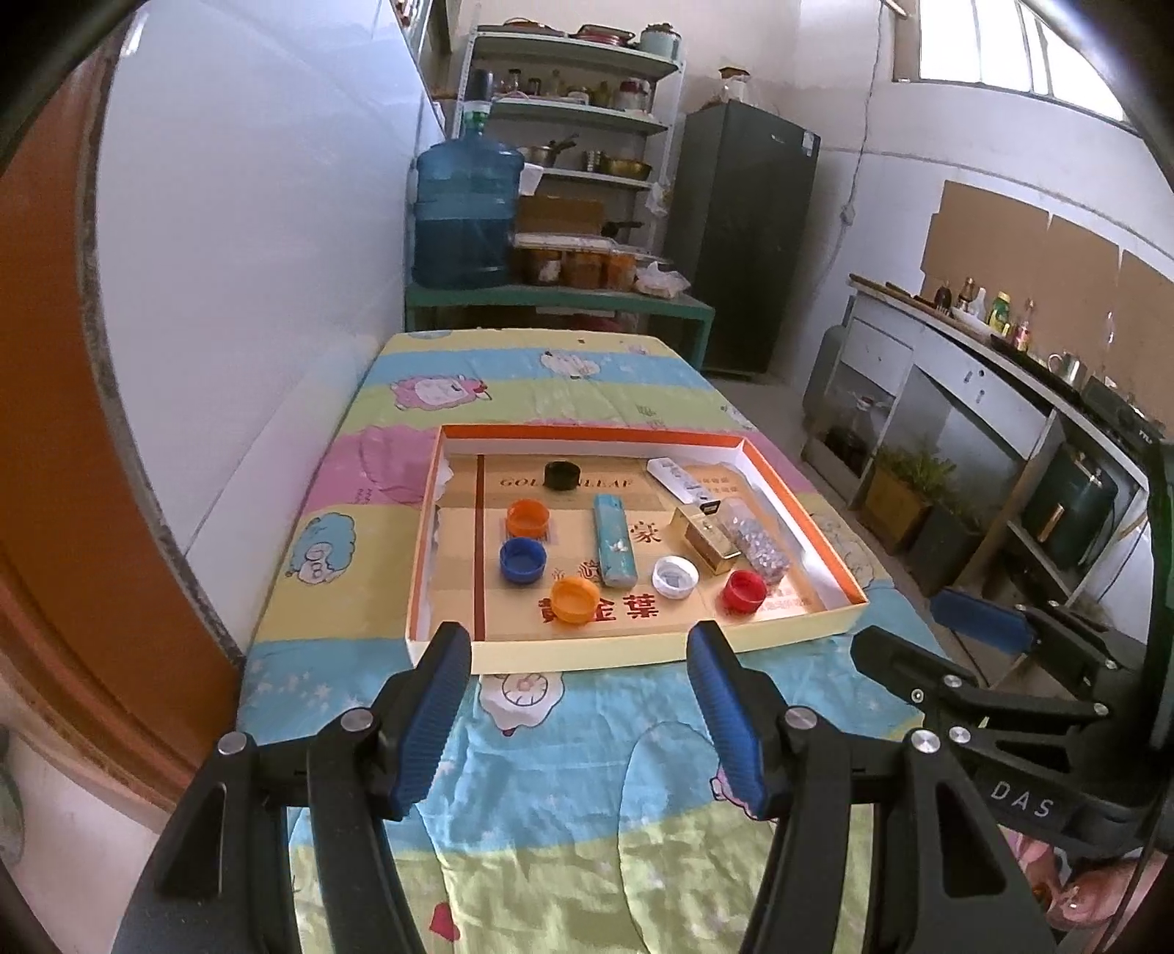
I need to know whether the round orange plastic cap at 572,594 is narrow enough for fingers that open to 60 mm. Is it? Answer in JSON.
Answer: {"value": true}
what move in the camera's directions, left/right, up/down and forward/back, gets the shallow orange-rimmed cardboard tray at 483,465 to where the round orange plastic cap at 572,594 is? Answer in mm. Use signs: + is right and up and forward. Answer in JSON.
Answer: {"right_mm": 81, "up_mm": -92, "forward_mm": -113}
